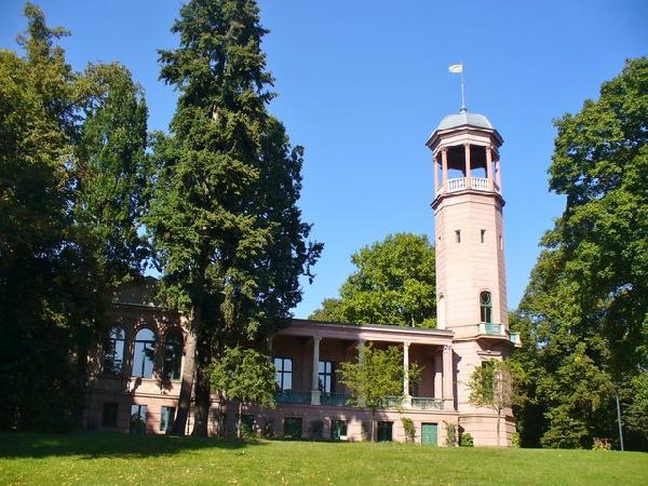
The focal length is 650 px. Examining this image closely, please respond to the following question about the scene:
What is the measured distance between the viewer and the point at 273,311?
32.1 m

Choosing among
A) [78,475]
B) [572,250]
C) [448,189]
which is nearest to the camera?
[78,475]

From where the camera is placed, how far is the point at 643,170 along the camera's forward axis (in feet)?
83.3

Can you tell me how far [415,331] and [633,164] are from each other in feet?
56.9

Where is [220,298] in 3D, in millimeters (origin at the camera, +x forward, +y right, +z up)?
(30000, -4750, -2561)

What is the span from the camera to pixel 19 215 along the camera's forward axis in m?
22.1

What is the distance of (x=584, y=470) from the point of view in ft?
61.2

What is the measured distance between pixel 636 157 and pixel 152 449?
67.9ft

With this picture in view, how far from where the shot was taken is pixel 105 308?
1073 inches

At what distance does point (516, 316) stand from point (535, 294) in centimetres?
275

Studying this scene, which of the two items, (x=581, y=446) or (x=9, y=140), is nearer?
(x=9, y=140)

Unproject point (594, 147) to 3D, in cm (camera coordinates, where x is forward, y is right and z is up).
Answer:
(2773, 1152, 407)

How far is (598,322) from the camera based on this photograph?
133 ft

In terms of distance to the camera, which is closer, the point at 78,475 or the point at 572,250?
the point at 78,475

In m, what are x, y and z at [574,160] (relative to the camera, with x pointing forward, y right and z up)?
(28.62, 10.99, 3.63)

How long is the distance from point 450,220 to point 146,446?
26517mm

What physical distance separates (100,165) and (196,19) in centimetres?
887

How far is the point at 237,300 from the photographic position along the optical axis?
1168 inches

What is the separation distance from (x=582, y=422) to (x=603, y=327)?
14.1 meters

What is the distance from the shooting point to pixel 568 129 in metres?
28.7

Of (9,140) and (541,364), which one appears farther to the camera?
(541,364)

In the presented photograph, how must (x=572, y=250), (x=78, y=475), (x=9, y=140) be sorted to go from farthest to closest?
(x=572, y=250) > (x=9, y=140) > (x=78, y=475)

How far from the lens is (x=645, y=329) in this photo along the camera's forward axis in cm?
2445
